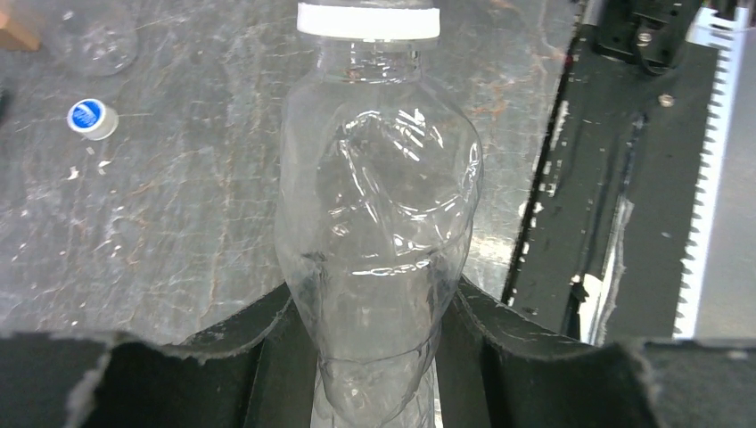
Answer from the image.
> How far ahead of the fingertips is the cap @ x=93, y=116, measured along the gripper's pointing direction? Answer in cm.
Approximately 17.4 centimeters.
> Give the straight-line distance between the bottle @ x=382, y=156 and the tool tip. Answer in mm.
78 millimeters from the fingertips.
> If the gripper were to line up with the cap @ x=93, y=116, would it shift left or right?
The answer is left.
